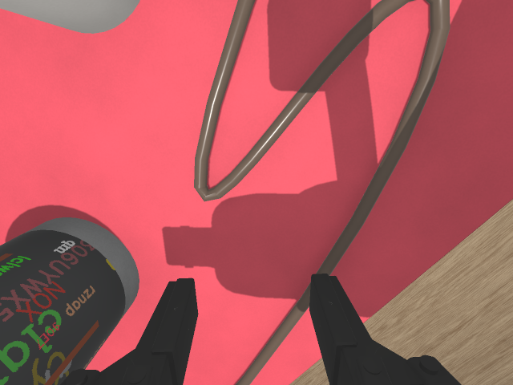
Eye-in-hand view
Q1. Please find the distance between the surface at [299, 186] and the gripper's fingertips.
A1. Around 5.2 centimetres

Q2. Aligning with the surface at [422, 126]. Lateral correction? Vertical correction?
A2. Right by 7.2 centimetres, up by 6.3 centimetres

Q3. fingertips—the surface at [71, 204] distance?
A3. Around 10.6 centimetres

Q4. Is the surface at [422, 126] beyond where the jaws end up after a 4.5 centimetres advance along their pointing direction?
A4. No

